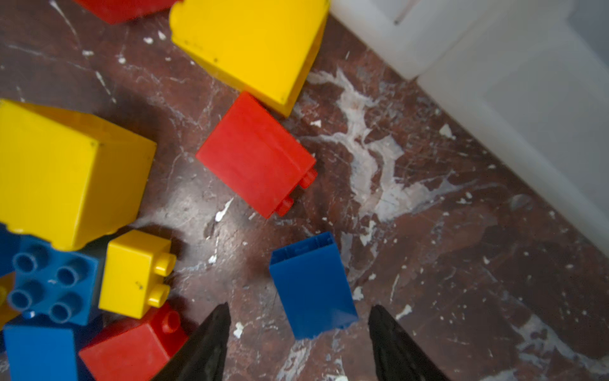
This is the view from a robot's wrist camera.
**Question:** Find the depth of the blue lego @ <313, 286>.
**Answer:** 9.7 cm

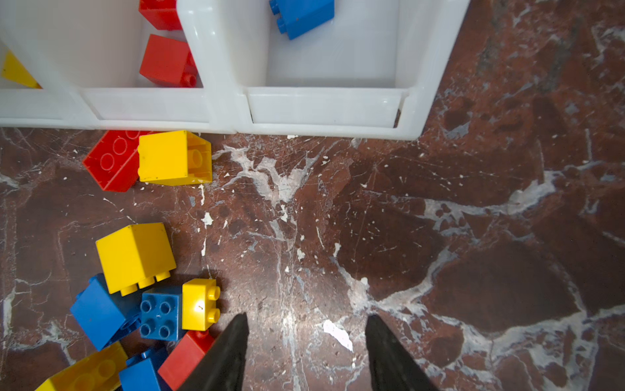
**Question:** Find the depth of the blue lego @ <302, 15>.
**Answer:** 16.3 cm

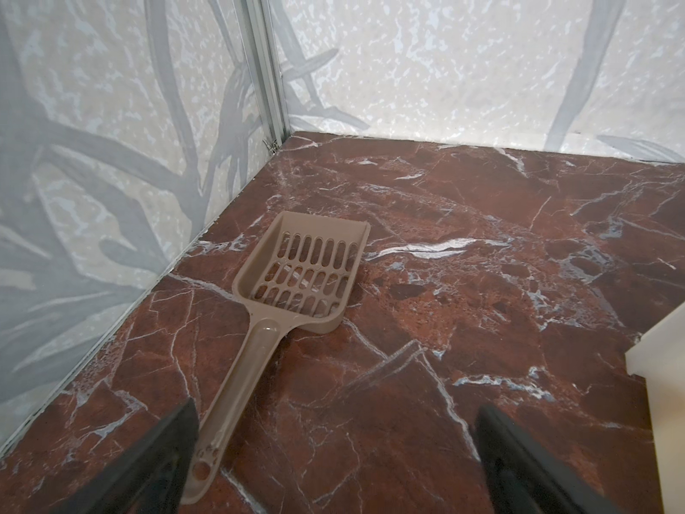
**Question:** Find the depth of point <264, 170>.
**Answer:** 36.2 cm

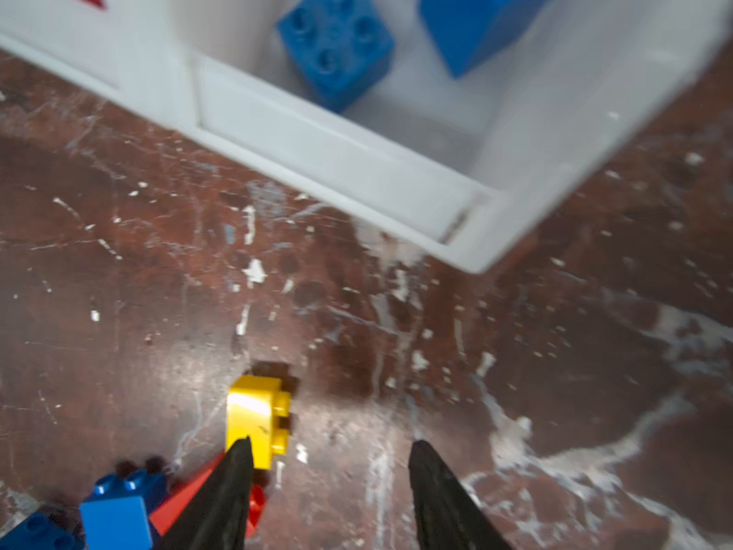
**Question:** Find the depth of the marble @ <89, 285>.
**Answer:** 13.4 cm

